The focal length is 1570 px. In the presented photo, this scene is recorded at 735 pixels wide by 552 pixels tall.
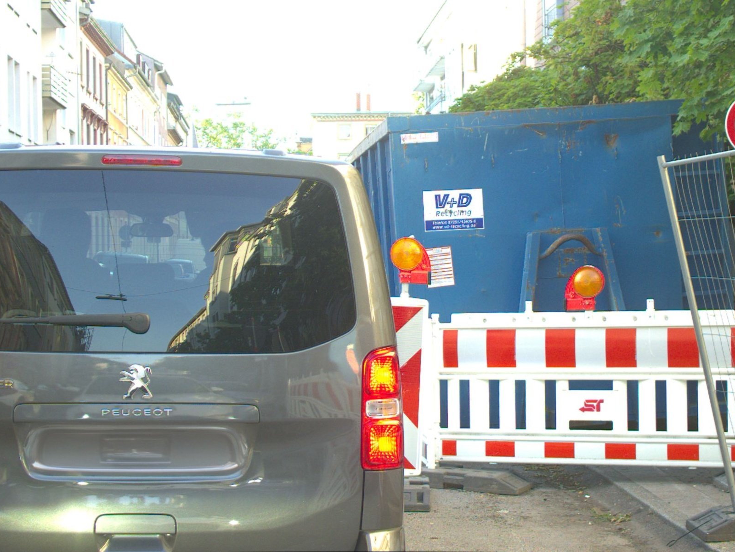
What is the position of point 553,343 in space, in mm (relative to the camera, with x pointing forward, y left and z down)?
(10269, -1212, 435)

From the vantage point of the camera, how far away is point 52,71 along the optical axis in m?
48.9

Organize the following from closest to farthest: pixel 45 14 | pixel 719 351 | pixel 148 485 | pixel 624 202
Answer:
pixel 148 485
pixel 719 351
pixel 624 202
pixel 45 14

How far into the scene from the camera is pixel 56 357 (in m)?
4.98

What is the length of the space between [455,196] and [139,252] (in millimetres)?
6813

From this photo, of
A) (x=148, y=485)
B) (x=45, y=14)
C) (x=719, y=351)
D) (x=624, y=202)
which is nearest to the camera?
(x=148, y=485)

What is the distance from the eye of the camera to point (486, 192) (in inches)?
461

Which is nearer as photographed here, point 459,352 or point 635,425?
point 459,352

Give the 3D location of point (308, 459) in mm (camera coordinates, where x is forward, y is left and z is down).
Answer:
(5140, 194, 593)

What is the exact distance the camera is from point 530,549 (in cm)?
845

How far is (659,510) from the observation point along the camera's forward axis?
9422 millimetres

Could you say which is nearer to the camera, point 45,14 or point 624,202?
point 624,202

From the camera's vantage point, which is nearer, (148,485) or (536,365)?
(148,485)

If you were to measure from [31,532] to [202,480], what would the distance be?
566 millimetres

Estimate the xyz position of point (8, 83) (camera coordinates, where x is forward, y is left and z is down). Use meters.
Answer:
(40.93, 9.34, -4.99)

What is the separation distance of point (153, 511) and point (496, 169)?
278 inches

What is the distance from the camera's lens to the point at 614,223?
38.6ft

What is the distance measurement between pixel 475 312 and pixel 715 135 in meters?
2.21

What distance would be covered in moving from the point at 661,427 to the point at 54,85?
38574mm

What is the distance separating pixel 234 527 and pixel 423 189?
6.80 m

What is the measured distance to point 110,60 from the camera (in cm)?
6636

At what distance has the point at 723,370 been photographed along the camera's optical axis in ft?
32.2

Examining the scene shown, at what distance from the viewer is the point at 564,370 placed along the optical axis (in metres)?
10.2
